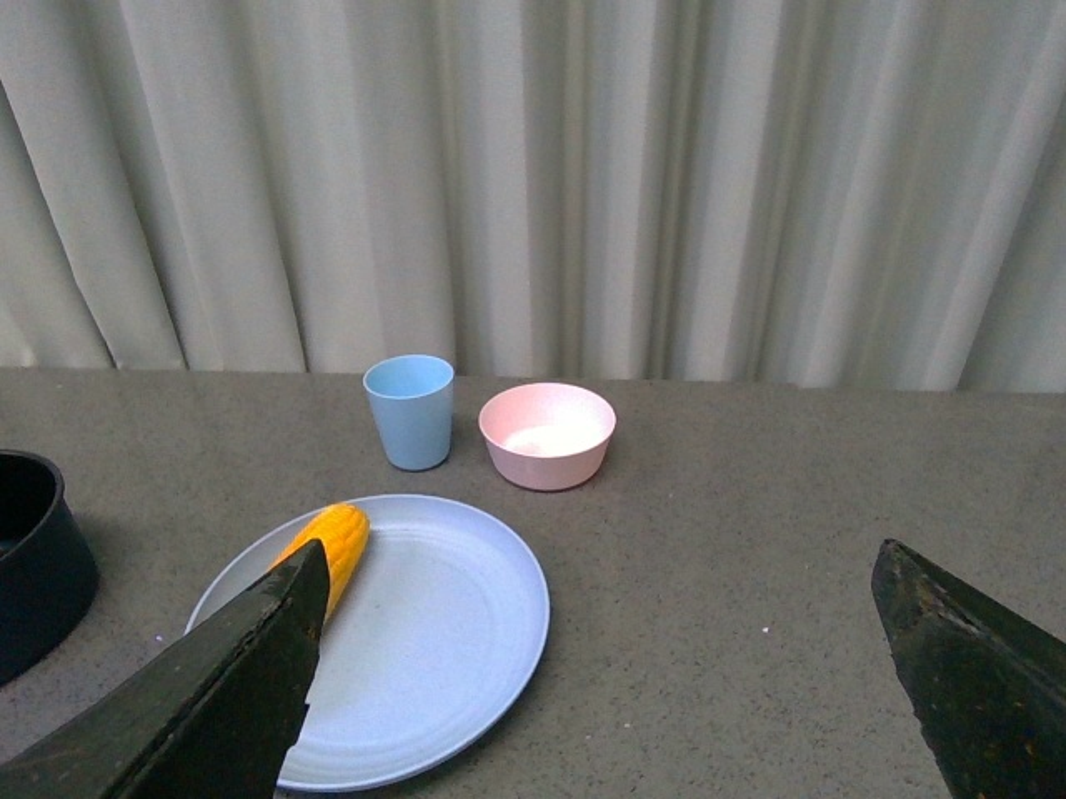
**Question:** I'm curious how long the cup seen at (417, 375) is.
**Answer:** 0.105m.

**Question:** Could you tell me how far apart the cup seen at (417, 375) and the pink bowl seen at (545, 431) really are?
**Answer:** 0.132m.

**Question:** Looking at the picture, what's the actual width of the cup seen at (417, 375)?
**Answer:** 0.067m.

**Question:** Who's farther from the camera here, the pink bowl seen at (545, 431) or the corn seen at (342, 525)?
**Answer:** The pink bowl.

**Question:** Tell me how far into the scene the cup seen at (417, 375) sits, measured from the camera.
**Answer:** 0.610m.

